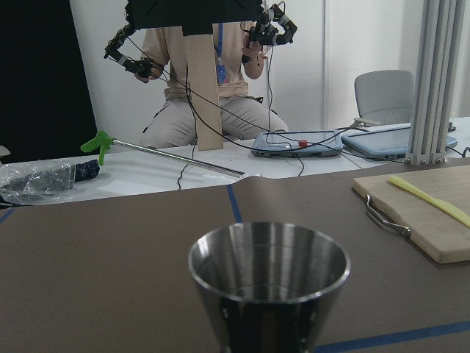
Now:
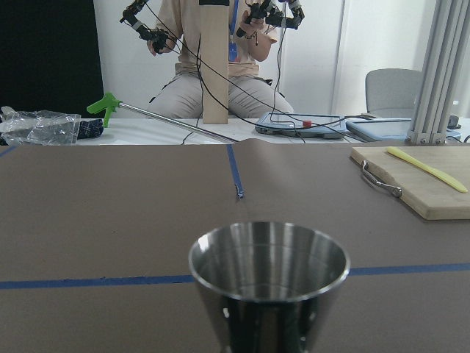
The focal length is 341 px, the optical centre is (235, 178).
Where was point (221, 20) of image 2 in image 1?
[207, 48]
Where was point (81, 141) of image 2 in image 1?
[78, 185]
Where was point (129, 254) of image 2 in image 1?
[142, 341]
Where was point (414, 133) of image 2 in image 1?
[413, 155]
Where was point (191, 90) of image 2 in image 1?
[183, 115]
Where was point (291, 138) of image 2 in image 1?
[289, 160]
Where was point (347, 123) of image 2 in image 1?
[343, 138]
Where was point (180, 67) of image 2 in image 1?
[169, 92]
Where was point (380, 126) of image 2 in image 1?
[375, 138]
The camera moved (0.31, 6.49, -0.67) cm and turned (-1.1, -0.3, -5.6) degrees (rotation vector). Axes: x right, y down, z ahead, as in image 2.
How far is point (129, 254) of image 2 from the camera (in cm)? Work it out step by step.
Same point in image 1: (142, 341)
Lens distortion: small
Without the rotation = (142, 341) rotated by (1.1, 0.3, 5.6) degrees = (130, 323)
Disparity in y = 323 - 254 = 69 px
Pixels from centre = 323 - 178 = 145 px
Depth = (focal length * move down - pixels from centre * move ahead) / disparity = (341 * 6.49 - 145 * (-0.67)) / 69 = (2213.09 - (-97.15)) / 69 = 2310.24 / 69 = 33.5 cm
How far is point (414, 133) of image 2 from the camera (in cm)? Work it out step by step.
Same point in image 1: (413, 155)
Lens distortion: small
Without the rotation = (413, 155) rotated by (1.1, 0.3, 5.6) degrees = (417, 166)
Disparity in y = 166 - 133 = 33 px
Pixels from centre = 166 - 178 = -12 px
Depth = (focal length * move down - pixels from centre * move ahead) / disparity = (341 * 6.49 - (-12) * (-0.67)) / 33 = (2213.09 - 8.04) / 33 = 2205.05 / 33 = 66.8 cm
